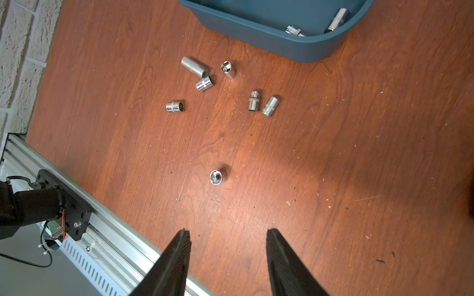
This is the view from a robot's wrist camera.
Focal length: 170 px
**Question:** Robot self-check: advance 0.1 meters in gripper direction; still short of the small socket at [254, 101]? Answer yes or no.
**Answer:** yes

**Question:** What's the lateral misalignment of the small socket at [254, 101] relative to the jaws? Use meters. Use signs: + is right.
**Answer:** +0.030

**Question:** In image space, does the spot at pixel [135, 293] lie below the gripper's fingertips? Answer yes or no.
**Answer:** yes

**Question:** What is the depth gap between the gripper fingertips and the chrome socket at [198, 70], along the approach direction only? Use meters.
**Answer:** 0.218

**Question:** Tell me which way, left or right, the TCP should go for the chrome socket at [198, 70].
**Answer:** left

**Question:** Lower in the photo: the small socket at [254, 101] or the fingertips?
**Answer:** the fingertips

